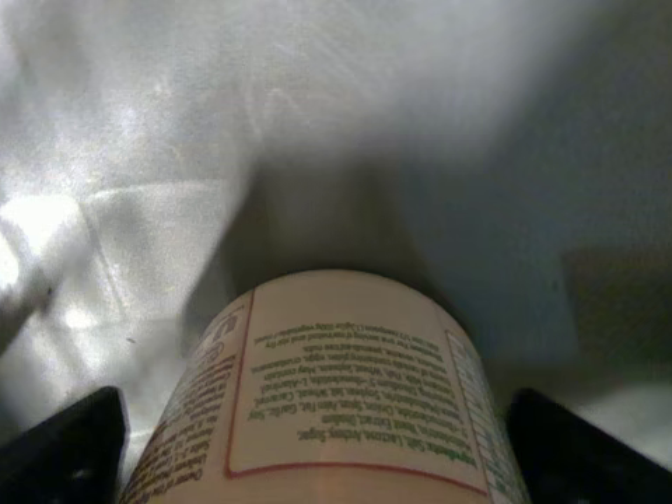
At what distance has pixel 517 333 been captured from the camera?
0.10m

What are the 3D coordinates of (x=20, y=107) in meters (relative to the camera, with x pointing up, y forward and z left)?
(0.028, 0.085, 0.062)

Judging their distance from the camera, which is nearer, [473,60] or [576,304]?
[473,60]

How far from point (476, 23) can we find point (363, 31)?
0.73 inches

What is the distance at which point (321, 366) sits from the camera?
0.226ft

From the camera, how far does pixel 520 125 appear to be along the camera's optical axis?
8.3cm

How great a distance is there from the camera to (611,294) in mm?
97

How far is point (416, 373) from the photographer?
0.07 meters

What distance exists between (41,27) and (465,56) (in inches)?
2.96

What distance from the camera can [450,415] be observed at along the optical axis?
68 mm

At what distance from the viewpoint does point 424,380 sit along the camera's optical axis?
72 mm

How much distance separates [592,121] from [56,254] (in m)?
0.11

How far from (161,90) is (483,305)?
0.08 meters

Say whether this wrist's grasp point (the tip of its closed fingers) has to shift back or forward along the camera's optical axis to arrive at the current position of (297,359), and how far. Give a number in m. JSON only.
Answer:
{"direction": "back", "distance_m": 0.024}

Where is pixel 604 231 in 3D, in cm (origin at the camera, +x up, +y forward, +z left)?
(0.4, 9.1, -5.2)

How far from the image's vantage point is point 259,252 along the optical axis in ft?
0.32

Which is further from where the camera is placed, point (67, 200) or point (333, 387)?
point (67, 200)

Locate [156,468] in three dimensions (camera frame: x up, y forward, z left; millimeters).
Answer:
(-31, 63, 26)

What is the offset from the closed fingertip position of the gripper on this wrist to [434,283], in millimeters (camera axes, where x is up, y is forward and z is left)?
(27, 4, -27)

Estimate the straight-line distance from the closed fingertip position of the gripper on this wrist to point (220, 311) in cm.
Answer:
3.1

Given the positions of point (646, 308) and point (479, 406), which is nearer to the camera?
point (479, 406)

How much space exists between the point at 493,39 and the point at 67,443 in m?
0.10

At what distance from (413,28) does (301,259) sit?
0.161 feet

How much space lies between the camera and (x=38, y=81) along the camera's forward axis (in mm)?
83

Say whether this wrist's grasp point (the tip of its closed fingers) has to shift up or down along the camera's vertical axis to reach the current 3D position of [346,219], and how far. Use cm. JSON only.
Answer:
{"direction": "up", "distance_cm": 4.0}
